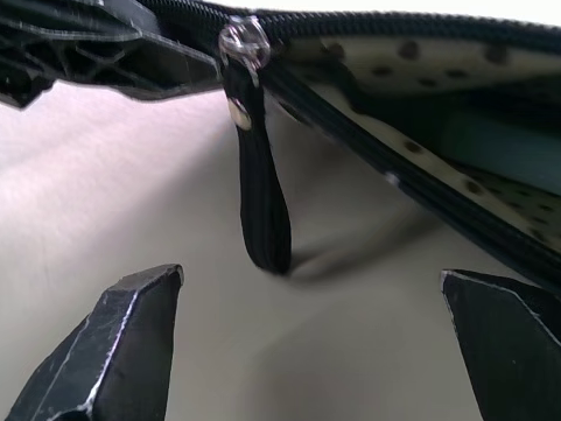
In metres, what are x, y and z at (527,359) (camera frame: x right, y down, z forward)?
(0.039, 0.024, 0.071)

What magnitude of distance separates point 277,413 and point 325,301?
0.035 metres

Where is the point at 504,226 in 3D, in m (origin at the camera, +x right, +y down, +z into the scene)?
(0.045, 0.003, 0.091)

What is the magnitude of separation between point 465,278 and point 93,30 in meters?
0.099

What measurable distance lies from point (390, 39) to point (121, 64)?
0.218ft

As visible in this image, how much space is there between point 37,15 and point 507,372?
0.128 m

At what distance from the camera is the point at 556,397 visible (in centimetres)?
6.5

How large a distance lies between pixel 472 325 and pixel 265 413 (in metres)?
0.054

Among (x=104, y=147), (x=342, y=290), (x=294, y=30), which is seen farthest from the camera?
(x=104, y=147)

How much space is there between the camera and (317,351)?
0.399ft

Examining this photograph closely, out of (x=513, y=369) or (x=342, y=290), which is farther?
(x=342, y=290)

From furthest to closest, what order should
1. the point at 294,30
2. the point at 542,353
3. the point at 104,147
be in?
the point at 104,147
the point at 294,30
the point at 542,353

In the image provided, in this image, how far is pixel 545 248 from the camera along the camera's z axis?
0.294 feet

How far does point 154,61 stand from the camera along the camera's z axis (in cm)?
11.3

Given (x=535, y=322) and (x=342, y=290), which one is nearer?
(x=535, y=322)

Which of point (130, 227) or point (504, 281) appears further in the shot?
point (130, 227)

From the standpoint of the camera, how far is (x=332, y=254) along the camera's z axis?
0.470 ft

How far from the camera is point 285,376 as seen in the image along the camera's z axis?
0.386ft

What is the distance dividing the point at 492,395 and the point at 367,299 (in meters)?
0.052

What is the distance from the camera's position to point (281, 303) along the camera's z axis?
0.134 meters

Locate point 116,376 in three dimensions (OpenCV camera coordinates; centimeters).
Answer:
(-2.2, 2.3, 6.1)

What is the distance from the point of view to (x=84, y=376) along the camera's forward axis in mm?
60

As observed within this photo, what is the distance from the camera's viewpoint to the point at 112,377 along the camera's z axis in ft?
0.199
